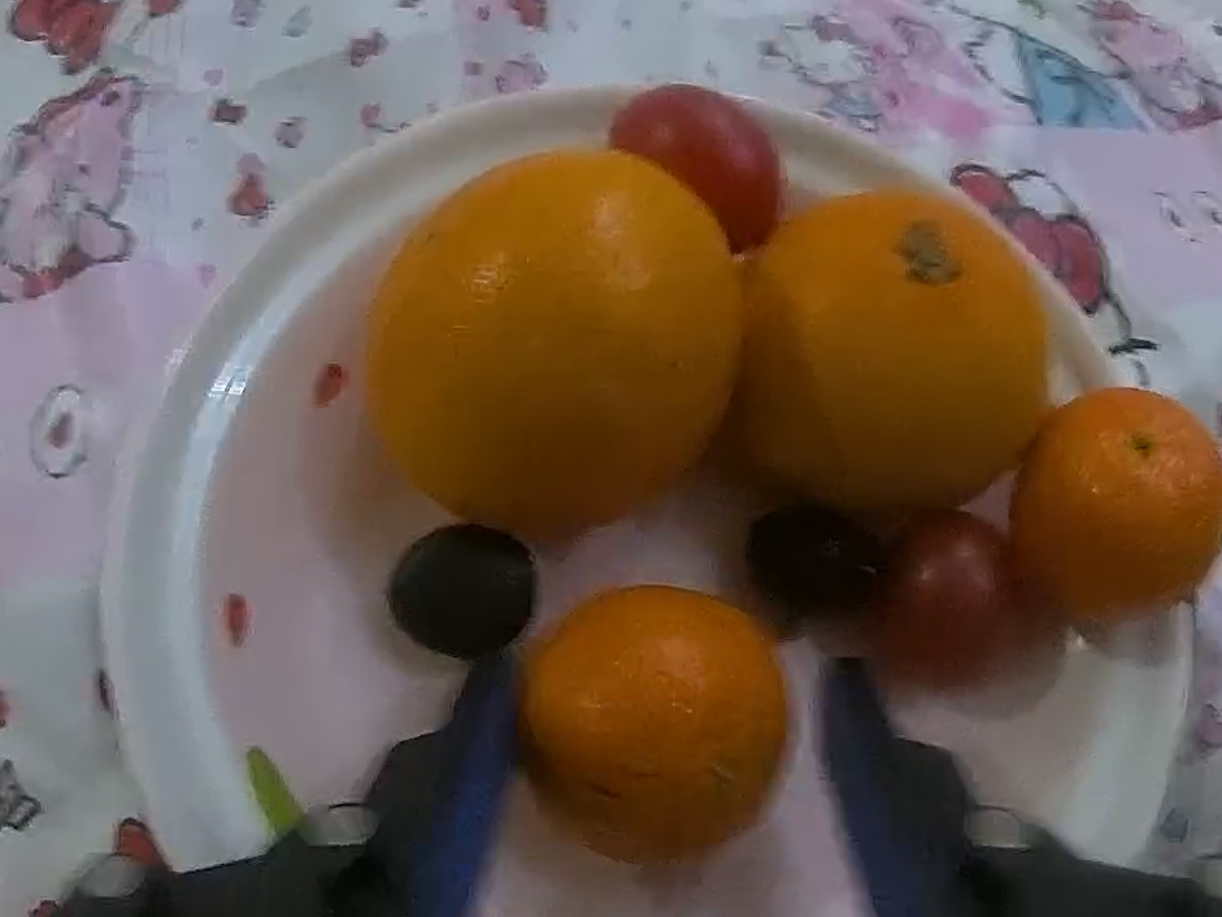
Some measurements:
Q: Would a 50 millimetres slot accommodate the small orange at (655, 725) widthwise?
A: yes
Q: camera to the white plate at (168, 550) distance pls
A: Roughly 112 millimetres.
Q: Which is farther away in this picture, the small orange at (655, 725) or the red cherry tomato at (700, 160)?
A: The red cherry tomato lies farther out.
